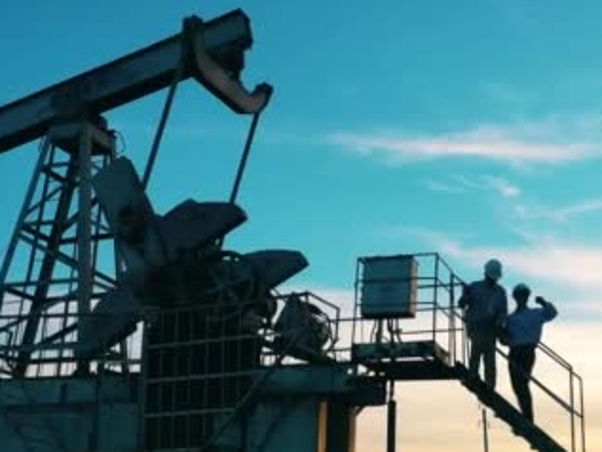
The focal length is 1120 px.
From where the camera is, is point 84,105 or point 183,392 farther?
point 84,105

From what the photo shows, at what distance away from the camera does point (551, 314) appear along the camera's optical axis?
1497cm

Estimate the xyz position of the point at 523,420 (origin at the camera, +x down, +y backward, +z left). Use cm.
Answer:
(256, -1458, -292)

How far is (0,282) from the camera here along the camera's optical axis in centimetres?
1880

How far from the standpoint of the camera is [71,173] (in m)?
20.0

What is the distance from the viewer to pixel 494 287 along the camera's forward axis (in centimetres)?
1541

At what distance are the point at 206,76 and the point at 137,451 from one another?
635 cm

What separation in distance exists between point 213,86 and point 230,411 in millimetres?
6068

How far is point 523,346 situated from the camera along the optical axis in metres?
15.0

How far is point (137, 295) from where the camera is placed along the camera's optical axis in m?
17.5

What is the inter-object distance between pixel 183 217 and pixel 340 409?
388 centimetres

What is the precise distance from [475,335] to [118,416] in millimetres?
5479

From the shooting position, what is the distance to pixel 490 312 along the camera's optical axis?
15218 mm

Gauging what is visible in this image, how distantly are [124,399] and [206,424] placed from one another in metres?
1.50

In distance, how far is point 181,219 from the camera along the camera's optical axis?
17582 millimetres

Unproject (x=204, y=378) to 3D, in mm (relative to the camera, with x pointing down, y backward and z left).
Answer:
(2185, -16222, 1374)

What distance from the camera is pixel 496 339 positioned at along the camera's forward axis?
15296mm

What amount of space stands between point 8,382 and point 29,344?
2.18 ft

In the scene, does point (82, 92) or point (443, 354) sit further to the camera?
point (82, 92)

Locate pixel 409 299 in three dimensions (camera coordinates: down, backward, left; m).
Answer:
(1.01, -15.38, -1.49)

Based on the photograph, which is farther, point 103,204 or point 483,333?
point 103,204
